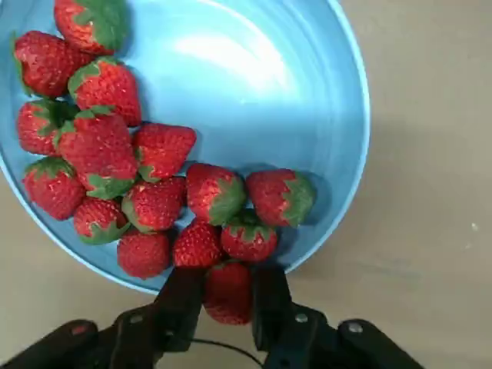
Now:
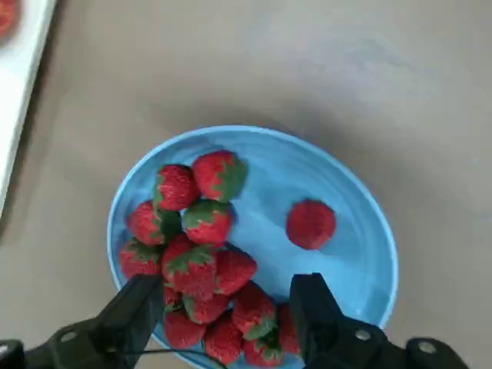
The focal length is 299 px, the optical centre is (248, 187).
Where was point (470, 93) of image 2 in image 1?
out of view
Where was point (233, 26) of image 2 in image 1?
out of view
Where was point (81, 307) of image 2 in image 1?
[39, 294]
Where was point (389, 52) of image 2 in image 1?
out of view
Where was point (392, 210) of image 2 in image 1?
out of view
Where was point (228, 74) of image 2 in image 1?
out of view
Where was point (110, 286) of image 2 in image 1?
[57, 252]
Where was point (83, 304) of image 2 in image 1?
[39, 290]
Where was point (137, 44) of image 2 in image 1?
out of view
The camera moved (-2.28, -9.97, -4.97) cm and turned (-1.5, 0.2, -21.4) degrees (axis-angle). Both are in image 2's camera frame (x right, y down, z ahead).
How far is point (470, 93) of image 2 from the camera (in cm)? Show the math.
In image 1: out of view, so can't triangulate
Depth ≈ 16.6 cm
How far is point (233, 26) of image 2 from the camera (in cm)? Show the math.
In image 1: out of view, so can't triangulate
Depth ≈ 17.9 cm
